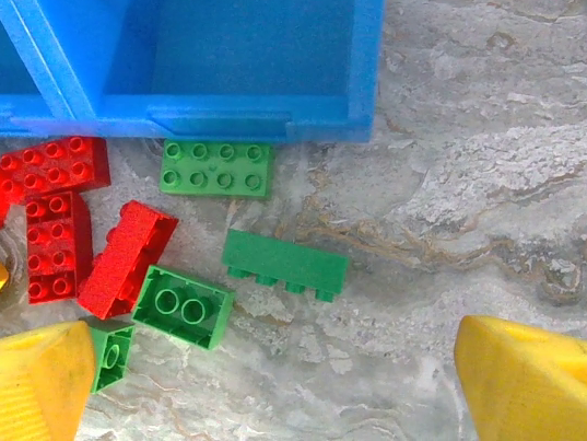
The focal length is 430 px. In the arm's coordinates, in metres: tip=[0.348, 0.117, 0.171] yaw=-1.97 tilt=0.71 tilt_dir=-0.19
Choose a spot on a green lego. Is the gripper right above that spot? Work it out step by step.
Green lego: at (272, 259)
Where the gripper would land: (320, 307)
Offset right in the image ≈ -0.022 m
Offset up in the image ≈ 0.026 m
Image right, in the arm's axes = (cos(yaw), sin(yaw)) = (cos(-1.97), sin(-1.97)) = (-0.389, -0.921)
Image up, in the arm's axes = (-sin(yaw), cos(yaw)) = (0.921, -0.389)
Move = offset right × image right + offset up × image up = -0.022 × (-0.389, -0.921) + 0.026 × (0.921, -0.389) = (0.033, 0.010) m
Target = tip + move = (0.348, 0.117) + (0.033, 0.010) = (0.381, 0.127) m
Distance to move = √(0.033² + 0.010²) = 0.034 m
Lined up (within 0.02 m)? 0.034 ≥ 0.02, so no
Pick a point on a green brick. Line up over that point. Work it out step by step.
Green brick: at (197, 167)
Where the gripper would land: (320, 307)
Offset right in the image ≈ -0.066 m
Offset up in the image ≈ 0.079 m
Image right, in the arm's axes = (cos(yaw), sin(yaw)) = (cos(-1.97), sin(-1.97)) = (-0.389, -0.921)
Image up, in the arm's axes = (-sin(yaw), cos(yaw)) = (0.921, -0.389)
Move = offset right × image right + offset up × image up = -0.066 × (-0.389, -0.921) + 0.079 × (0.921, -0.389) = (0.098, 0.030) m
Target = tip + move = (0.348, 0.117) + (0.098, 0.030) = (0.446, 0.147) m
Distance to move = √(0.098² + 0.030²) = 0.102 m
Lined up already (within 0.02 m)? 0.102 ≥ 0.02, so no
